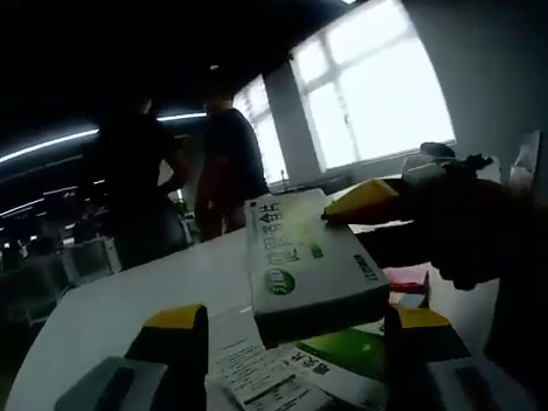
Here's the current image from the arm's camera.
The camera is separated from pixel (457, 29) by 1.21 metres.
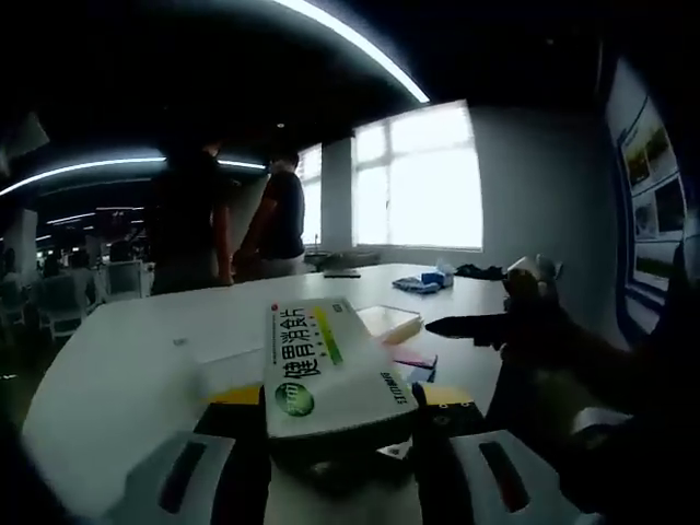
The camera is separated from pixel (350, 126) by 2.69 metres.
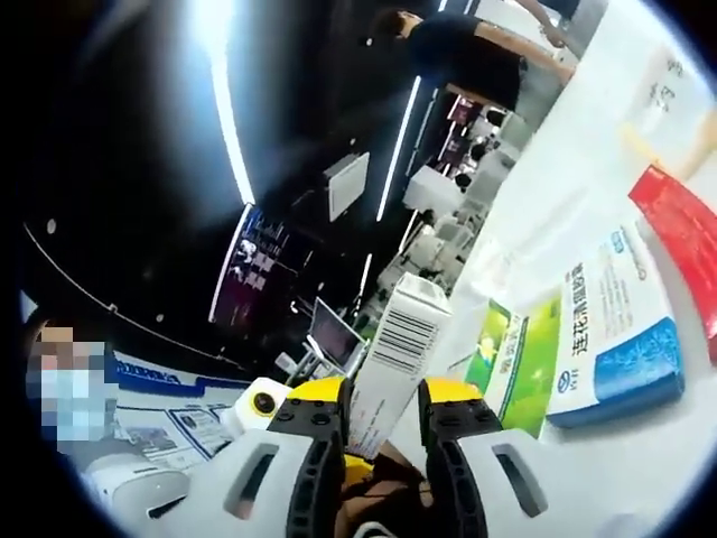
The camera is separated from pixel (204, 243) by 2.13 metres.
